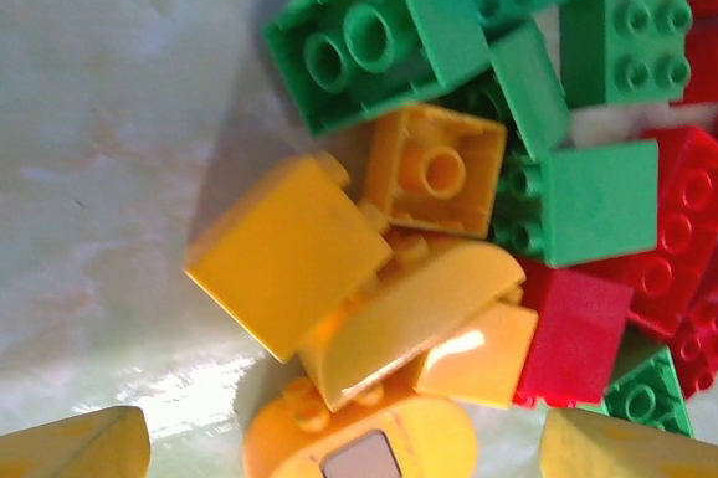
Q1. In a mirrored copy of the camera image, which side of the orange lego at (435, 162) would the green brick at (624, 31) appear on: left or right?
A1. Left

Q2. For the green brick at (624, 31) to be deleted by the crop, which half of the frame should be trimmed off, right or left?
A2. Right

